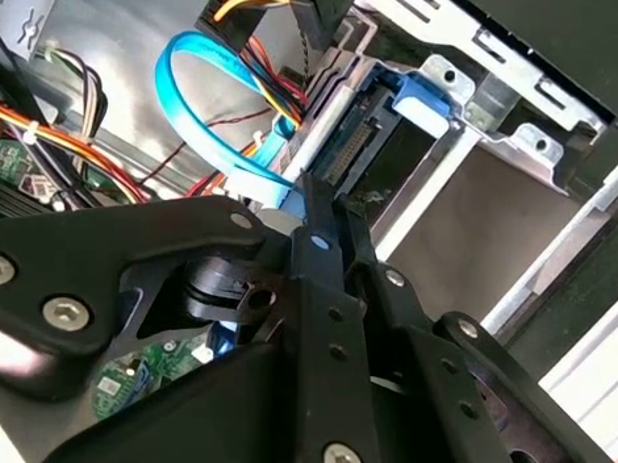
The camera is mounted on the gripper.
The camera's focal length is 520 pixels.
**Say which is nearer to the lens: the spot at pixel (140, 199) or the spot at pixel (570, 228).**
It's the spot at pixel (570, 228).

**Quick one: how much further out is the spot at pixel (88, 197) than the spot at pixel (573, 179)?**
Around 8.4 centimeters, I think.

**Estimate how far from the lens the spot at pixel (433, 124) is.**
I'd say 15.3 centimeters.

